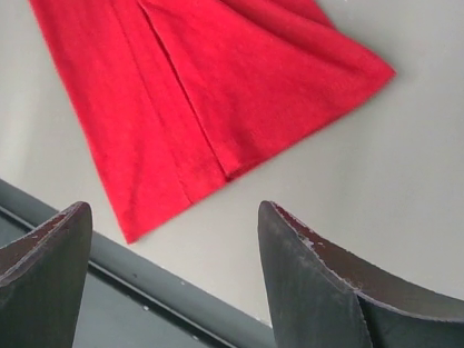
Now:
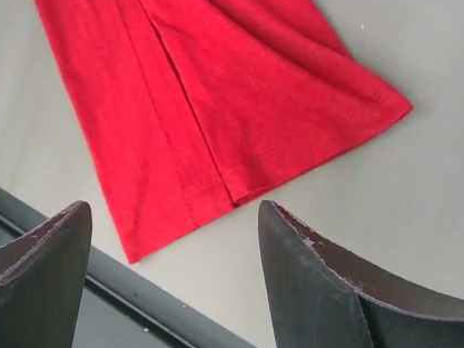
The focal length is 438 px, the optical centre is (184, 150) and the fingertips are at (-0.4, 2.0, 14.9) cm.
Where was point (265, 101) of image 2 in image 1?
[254, 77]
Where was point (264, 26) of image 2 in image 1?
[250, 3]
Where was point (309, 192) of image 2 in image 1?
[300, 164]
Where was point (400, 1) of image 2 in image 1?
out of view
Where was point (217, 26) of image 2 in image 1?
[205, 6]
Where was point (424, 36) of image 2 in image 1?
[404, 4]
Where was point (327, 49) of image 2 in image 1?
[312, 22]
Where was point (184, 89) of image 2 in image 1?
[174, 70]
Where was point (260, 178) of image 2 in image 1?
[252, 152]
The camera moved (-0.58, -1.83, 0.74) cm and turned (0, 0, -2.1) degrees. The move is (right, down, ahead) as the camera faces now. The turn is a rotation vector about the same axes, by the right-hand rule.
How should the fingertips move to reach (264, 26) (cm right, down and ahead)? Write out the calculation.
In image 1: (250, 3)
Lens distortion: small
Corrected for the turn = (250, 3) rotated by (0, 0, 2.1) degrees = (255, 6)
Parallax in y = 6 - 26 = -20 px
Pixels from centre = 6 - 150 = -144 px
Depth = (focal length * move down - pixels from centre * move ahead) / parallax = (438 * (-1.83) - (-144) * 0.74) / (-20) = (-801.54 - (-106.56)) / (-20) = -694.98 / (-20) = 34.7 cm
Right of the camera = (x - centre x) * depth / focal length = (264 - 184) * 34.7 / 438 = 6.3 cm
Down from the camera = (y - centre y) * depth / focal length = (26 - 150) * 34.7 / 438 = -9.8 cm
Offset = (right, down, depth) - fingertips = (6.3, -9.8, 34.7) - (-0.4, 2.0, 14.9) = (6.7, -11.8, 19.8) cm
Would closing now pinch that exact spot? no
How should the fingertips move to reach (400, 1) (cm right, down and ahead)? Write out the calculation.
In image 1: out of view, so can't triangulate
Estimated depth ≈ 29.7 cm
Right of the camera ≈ 14.8 cm
Down from the camera ≈ -10.2 cm
Offset = (right, down, depth) - fingertips = (14.8, -10.2, 29.7) - (-0.4, 2.0, 14.9) = (15.2, -12.2, 14.8) cm
Would closing now pinch that exact spot? no
